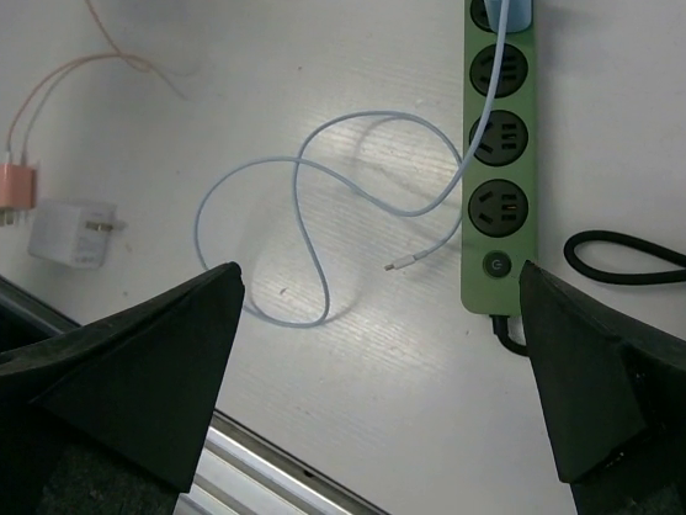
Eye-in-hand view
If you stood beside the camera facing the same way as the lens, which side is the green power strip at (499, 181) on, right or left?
right
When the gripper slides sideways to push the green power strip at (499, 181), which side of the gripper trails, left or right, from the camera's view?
left
